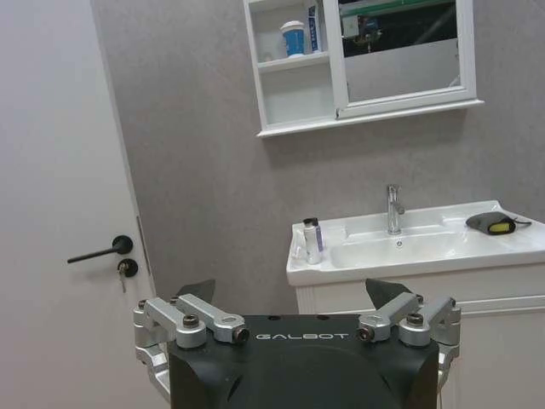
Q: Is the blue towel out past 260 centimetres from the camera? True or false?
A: I don't see a blue towel.
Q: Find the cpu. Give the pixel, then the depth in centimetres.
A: This photo doesn't show any cpu.
Q: How far back from the lens is point (406, 40)?
A: Maybe 113.4 centimetres.
Q: What's the depth of the faucet in this frame?
A: Roughly 124.0 centimetres from the viewpoint.
